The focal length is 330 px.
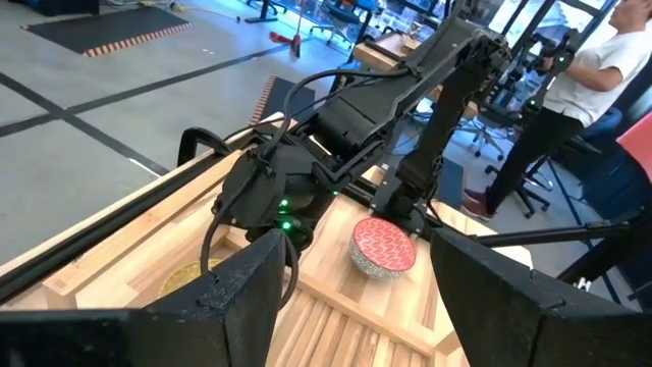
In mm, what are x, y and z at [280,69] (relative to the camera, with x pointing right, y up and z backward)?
(-523, 1255, -3545)

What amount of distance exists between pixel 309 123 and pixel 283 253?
0.855 feet

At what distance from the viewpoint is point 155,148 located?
191.8cm

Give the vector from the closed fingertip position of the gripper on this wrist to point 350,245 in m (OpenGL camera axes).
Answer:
(0.028, -0.083, -0.468)

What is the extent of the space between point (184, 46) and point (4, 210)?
2.343m

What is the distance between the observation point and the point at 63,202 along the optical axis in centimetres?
143.4

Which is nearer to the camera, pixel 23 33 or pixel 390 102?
pixel 390 102

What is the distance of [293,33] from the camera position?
4607 millimetres

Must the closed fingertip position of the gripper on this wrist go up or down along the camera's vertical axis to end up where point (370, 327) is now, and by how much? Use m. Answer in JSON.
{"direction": "down", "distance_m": 0.199}

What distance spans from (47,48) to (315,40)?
326.8cm

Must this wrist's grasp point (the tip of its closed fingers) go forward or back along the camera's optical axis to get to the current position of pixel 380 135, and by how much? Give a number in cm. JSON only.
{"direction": "forward", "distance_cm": 23.1}

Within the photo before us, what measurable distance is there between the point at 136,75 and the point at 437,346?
8.983 feet

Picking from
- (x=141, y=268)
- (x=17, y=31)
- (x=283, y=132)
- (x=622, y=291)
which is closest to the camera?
(x=283, y=132)

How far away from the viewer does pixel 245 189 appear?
29.7 cm

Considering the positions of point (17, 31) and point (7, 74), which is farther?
point (17, 31)

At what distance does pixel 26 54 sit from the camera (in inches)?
84.44

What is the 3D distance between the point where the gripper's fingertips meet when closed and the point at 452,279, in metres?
0.031

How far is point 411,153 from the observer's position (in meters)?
0.646

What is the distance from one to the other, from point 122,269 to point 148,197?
0.128 m

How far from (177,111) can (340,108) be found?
2.257m

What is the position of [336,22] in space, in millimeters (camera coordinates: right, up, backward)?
(102, 2254, -4529)

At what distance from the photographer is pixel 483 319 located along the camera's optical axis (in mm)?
77

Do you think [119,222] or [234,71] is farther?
[234,71]

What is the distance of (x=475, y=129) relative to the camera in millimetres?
4036

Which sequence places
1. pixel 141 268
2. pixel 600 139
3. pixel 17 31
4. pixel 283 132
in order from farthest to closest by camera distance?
pixel 600 139 > pixel 17 31 > pixel 141 268 > pixel 283 132

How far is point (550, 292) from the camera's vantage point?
6.4 centimetres

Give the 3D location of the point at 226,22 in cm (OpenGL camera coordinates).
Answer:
(-129.4, 206.1, -413.1)
